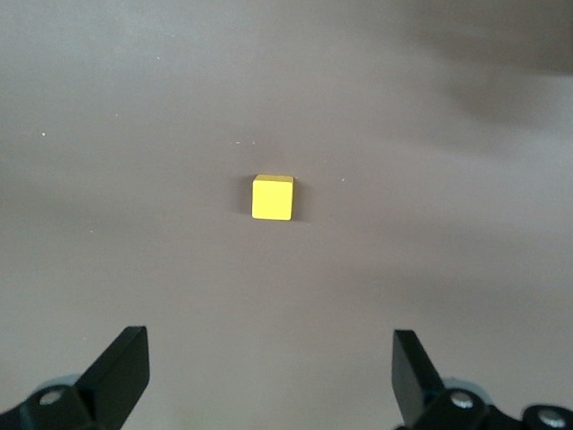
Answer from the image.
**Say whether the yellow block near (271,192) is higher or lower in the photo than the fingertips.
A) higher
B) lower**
A)

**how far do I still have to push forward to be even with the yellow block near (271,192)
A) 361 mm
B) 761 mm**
A)

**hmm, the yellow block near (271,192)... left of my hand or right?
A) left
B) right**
A)

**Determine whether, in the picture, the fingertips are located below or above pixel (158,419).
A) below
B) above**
B)

